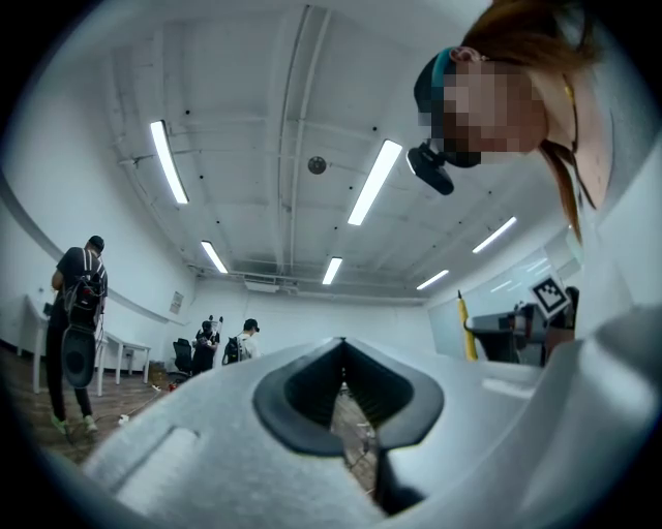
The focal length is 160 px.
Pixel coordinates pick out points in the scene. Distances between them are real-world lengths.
The segment joining point (451, 262) and point (336, 236) has a length of 13 feet.
The estimated depth of point (210, 189) from the camera is 7 feet.
The distance between the lens and point (268, 313) is 13 feet.
The camera sees point (242, 303) at a depth of 13 feet.
Depth-wise, point (451, 262) exceeds point (455, 345) by 2 feet.
Looking through the camera, point (336, 236) is about 11 feet away.
The real-world distance between point (455, 345) and point (268, 313) is approximately 18 feet.
